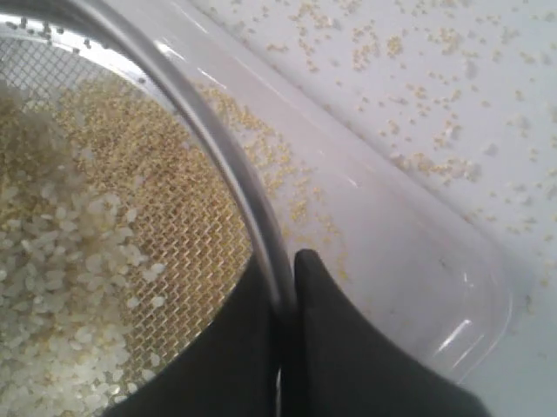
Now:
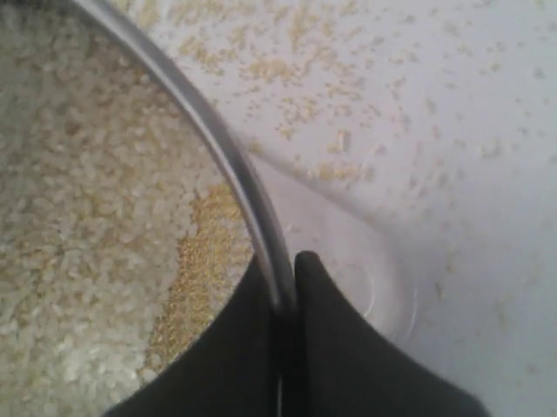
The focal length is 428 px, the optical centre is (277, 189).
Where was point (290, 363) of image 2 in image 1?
on the gripper
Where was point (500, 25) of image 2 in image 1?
out of view
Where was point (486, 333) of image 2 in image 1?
out of view
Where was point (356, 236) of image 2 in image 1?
[451, 237]
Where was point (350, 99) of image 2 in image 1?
[466, 90]
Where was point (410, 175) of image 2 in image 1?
[518, 180]
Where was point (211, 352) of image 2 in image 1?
on the gripper
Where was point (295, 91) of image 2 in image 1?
[406, 73]
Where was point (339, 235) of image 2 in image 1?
[433, 233]
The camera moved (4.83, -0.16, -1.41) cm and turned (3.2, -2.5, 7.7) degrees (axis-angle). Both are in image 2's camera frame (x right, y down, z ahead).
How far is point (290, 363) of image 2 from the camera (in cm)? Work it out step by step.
Match in image 1: it moves with the camera, so can't triangulate
Estimated depth ≈ 9.2 cm
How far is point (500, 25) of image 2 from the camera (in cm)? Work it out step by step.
Match in image 1: out of view, so can't triangulate
Estimated depth ≈ 18.2 cm
